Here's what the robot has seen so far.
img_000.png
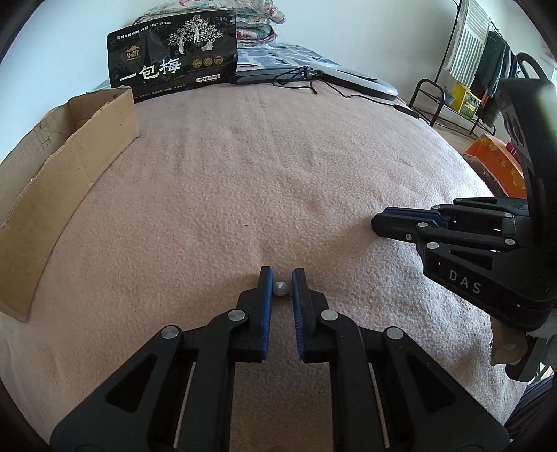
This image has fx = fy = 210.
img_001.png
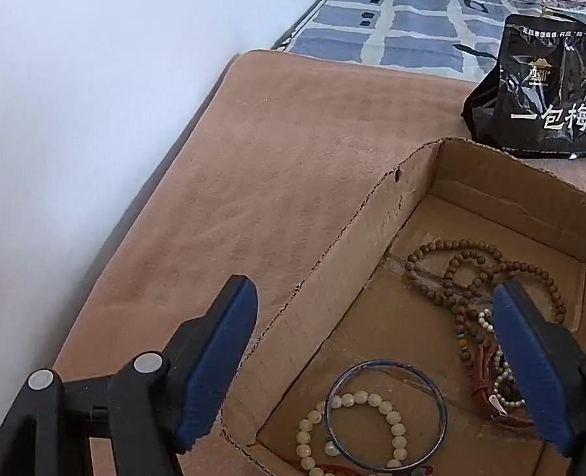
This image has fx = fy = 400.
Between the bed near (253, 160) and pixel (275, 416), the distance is 23.4 centimetres.
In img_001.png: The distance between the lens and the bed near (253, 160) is 36.9 centimetres.
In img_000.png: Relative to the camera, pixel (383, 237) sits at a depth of 15.5 centimetres.
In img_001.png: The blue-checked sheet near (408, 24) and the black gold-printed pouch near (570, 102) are 42.1 centimetres apart.
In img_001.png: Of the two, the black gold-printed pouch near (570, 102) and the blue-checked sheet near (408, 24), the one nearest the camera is the black gold-printed pouch.
